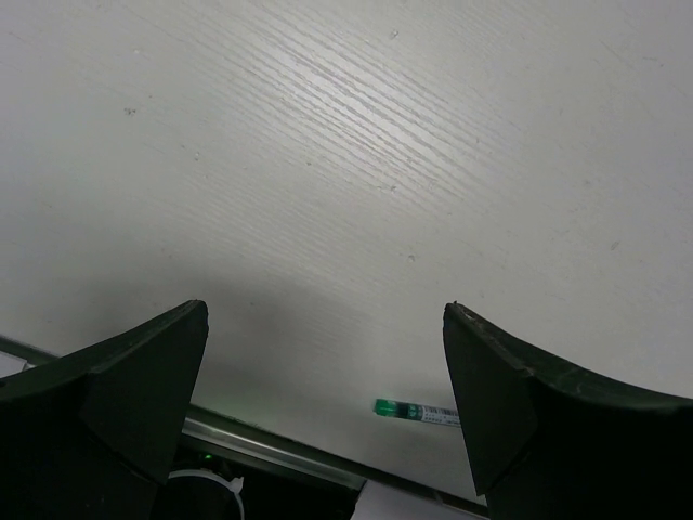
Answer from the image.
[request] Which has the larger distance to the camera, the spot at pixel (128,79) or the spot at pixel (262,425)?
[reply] the spot at pixel (262,425)
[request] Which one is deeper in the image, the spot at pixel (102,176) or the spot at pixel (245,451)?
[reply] the spot at pixel (245,451)
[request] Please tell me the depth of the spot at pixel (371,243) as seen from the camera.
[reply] 9.8 in
